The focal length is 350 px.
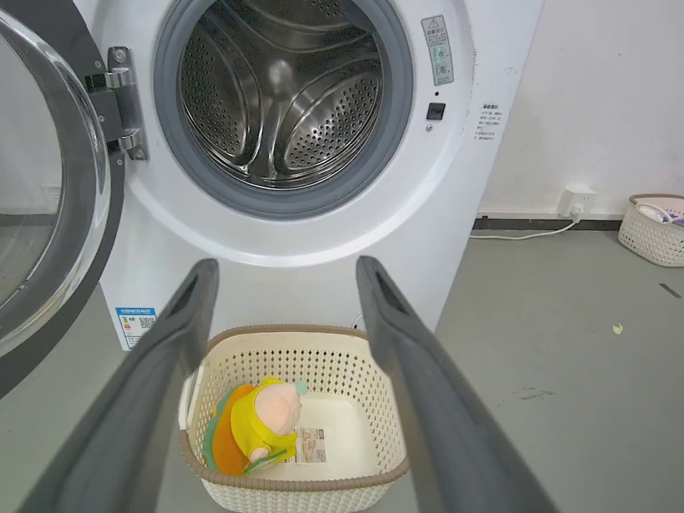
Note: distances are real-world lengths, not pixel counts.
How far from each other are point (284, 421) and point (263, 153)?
602 millimetres

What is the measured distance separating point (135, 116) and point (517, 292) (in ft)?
3.16

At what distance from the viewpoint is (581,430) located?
2.150 feet

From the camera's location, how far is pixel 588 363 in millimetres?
795

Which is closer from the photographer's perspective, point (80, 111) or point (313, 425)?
point (80, 111)

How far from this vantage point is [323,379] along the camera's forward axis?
615mm

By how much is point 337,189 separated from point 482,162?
20.8cm

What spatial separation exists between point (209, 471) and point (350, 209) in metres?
0.39

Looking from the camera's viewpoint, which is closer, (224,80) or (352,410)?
(352,410)

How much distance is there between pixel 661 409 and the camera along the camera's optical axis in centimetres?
71.3

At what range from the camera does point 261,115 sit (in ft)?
2.54

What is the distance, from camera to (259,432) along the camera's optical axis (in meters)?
0.44

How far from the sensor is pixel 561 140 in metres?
1.11

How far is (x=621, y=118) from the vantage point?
110.3cm

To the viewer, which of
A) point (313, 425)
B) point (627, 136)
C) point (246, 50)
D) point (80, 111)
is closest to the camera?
point (80, 111)

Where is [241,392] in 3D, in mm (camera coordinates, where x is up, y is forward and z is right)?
(-215, 529, -161)

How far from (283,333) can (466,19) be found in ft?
1.63

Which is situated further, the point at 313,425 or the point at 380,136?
the point at 313,425

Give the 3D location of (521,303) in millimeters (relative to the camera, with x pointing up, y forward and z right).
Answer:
(-119, 941, 445)

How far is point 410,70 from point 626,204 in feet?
3.99

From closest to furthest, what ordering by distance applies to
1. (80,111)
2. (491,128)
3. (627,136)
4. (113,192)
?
1. (80,111)
2. (113,192)
3. (491,128)
4. (627,136)

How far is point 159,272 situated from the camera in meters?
0.53

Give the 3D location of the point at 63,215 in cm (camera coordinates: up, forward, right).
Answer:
(4.3, 32.7, -29.6)
